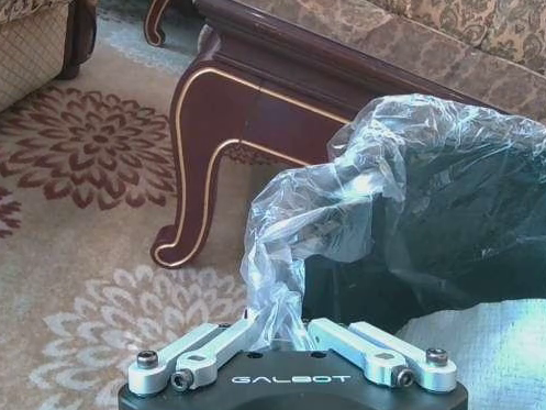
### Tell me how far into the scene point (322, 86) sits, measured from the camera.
62.5 centimeters.

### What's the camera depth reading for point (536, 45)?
213.2 centimeters.

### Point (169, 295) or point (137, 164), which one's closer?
Point (169, 295).

